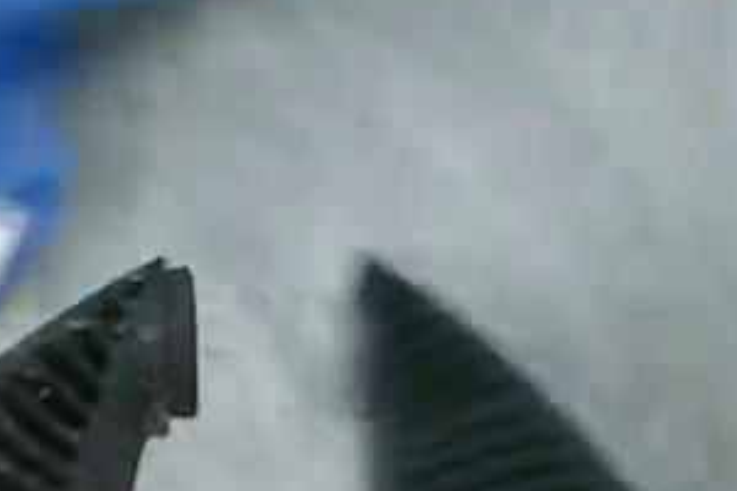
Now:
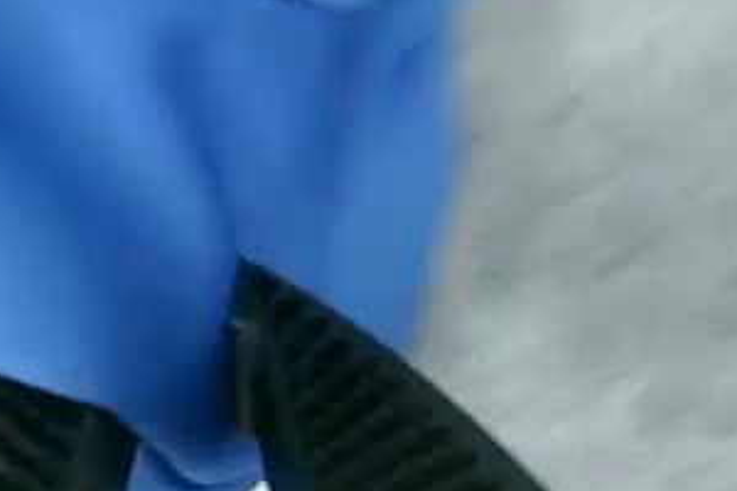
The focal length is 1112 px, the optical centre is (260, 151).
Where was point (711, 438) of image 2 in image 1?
out of view
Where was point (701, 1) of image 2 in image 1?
out of view
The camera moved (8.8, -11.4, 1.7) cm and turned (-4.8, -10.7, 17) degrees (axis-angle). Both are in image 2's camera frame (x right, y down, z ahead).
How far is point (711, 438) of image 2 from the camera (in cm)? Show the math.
In image 1: out of view, so can't triangulate
Estimated depth ≈ 20.3 cm
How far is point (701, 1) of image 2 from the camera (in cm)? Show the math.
In image 1: out of view, so can't triangulate
Estimated depth ≈ 17.8 cm
